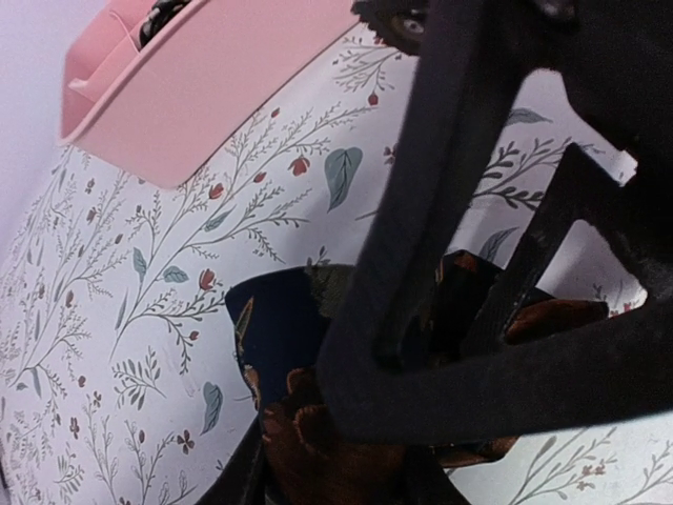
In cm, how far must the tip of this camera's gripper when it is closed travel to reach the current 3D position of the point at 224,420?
8.5

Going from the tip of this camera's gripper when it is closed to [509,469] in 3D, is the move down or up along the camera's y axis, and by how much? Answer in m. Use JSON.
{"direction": "down", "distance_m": 0.028}

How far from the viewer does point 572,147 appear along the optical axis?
0.301 ft

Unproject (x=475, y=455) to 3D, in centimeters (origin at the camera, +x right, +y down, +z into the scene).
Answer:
(5.1, 7.4, 10.7)

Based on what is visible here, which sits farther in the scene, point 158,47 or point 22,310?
point 22,310

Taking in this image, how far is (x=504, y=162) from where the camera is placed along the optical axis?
0.456ft

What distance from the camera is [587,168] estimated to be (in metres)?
0.088

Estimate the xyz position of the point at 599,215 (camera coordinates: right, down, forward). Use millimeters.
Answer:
(77, -9, 84)

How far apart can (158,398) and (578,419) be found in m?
0.202

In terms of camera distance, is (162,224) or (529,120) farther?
(162,224)

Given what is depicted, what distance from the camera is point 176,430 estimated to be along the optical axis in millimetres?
161

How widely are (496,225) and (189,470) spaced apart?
187mm

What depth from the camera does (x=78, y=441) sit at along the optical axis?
19.3cm

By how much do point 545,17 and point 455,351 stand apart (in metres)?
0.110

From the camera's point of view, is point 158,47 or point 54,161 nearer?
point 158,47

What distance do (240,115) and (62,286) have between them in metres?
0.221

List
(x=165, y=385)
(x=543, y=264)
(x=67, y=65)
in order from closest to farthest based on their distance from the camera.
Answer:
(x=543, y=264)
(x=165, y=385)
(x=67, y=65)

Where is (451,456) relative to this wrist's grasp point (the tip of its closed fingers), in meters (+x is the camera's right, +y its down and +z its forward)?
(0.042, 0.023, 0.016)

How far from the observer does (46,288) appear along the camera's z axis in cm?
26.8

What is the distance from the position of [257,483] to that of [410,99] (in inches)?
3.00

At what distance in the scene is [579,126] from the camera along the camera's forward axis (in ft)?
0.421

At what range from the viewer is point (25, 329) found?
0.890ft

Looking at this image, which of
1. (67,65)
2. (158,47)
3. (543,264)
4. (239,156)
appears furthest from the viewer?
(67,65)

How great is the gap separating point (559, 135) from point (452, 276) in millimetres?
82

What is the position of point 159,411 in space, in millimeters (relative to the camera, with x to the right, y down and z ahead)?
(-97, 92, 170)

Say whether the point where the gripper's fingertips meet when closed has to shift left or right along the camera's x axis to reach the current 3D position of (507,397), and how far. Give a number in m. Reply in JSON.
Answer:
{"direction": "right", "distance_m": 0.019}

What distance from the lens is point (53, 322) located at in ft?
0.808
